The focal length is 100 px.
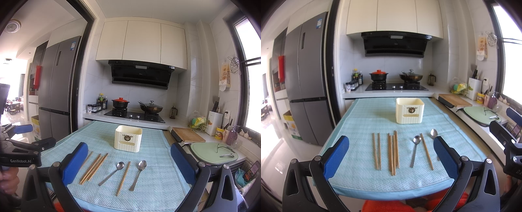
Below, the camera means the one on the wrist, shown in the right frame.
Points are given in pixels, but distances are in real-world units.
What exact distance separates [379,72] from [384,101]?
1.466 ft

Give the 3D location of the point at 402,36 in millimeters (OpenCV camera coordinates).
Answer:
(155, -901, 1027)

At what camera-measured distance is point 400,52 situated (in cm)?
130.5

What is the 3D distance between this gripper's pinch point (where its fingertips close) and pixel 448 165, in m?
0.082

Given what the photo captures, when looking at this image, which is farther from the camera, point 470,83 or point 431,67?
point 431,67

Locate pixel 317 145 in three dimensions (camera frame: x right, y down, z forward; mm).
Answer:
(-1207, 618, 1250)

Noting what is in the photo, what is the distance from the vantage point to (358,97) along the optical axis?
1.034m

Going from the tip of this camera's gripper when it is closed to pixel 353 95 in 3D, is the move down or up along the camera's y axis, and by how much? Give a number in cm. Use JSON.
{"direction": "up", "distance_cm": 16.7}

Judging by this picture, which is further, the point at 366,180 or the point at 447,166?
the point at 366,180

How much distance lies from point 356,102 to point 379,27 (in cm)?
92.3

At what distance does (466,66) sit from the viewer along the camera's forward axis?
34.70 inches

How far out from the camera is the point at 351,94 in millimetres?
1024

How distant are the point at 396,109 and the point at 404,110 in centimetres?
5.0

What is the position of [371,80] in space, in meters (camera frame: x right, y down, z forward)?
(-0.311, -0.430, 1.537)

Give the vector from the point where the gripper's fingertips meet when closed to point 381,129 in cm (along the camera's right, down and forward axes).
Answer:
(-5.0, 8.5, 43.2)

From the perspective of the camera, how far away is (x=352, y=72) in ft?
4.453

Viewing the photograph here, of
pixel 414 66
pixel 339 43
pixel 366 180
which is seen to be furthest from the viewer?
pixel 414 66

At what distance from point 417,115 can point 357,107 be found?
0.503 meters

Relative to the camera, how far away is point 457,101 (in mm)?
762

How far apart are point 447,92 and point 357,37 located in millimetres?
1403

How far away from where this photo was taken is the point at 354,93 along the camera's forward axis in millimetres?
1022

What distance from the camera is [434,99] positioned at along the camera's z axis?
105.3 centimetres

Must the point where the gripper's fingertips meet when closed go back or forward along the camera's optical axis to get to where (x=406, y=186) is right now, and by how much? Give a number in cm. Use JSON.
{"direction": "forward", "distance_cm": 12.0}

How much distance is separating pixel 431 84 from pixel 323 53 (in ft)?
5.058

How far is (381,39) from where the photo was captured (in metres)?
1.114

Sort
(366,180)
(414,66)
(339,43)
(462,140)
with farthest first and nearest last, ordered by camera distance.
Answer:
(414,66), (339,43), (462,140), (366,180)

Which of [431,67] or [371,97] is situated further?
[431,67]
